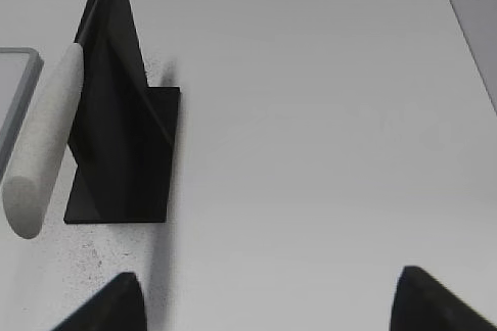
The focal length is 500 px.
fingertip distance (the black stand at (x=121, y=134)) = 299mm.
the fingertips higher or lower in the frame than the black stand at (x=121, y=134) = Lower.
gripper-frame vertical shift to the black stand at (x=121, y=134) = Down 36mm.
